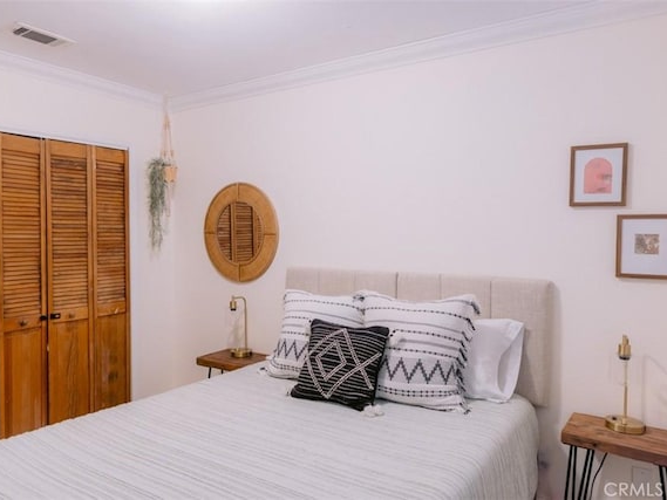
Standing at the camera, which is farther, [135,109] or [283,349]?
[135,109]

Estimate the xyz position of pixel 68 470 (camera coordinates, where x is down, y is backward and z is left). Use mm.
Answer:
(725, -1574, 872)

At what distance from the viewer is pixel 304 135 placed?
3.14 m

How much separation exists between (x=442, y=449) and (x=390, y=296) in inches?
43.4

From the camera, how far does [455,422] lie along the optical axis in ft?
6.54

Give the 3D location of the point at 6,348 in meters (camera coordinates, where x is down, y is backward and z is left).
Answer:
(0.57, -2.79, 1.91)

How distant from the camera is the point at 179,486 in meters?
1.48

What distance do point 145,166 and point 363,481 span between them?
2936mm

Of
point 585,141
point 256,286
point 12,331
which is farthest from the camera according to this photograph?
point 256,286

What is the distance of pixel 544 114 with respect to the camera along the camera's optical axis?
2.38 meters

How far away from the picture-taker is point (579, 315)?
2.31 meters

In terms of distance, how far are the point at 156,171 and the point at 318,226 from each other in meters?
1.41

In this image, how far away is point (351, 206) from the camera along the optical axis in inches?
117

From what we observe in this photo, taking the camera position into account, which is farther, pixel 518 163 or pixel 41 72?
pixel 41 72

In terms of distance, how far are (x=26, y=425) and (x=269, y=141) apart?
233 cm

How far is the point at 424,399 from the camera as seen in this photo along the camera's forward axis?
2.14m

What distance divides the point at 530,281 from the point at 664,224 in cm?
60

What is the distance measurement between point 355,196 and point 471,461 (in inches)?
66.8

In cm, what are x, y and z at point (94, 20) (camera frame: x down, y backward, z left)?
(-111, -231, 115)

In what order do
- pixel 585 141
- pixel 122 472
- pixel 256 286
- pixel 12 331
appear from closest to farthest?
pixel 122 472 → pixel 585 141 → pixel 12 331 → pixel 256 286

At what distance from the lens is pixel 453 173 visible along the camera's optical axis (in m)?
2.63

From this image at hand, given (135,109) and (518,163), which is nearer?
(518,163)

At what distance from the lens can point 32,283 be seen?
2921mm
